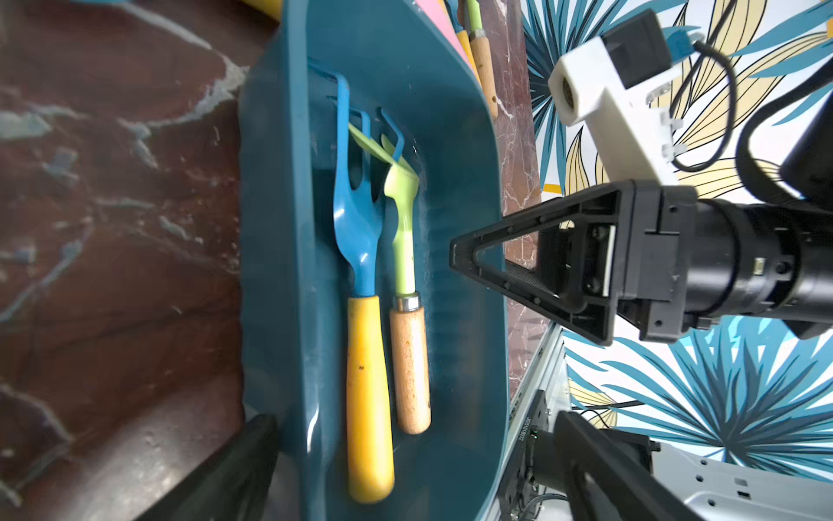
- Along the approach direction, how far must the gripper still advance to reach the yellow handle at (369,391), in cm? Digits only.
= 4.7
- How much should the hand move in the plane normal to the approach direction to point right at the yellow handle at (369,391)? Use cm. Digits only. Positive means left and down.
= [2.5, 4.0]
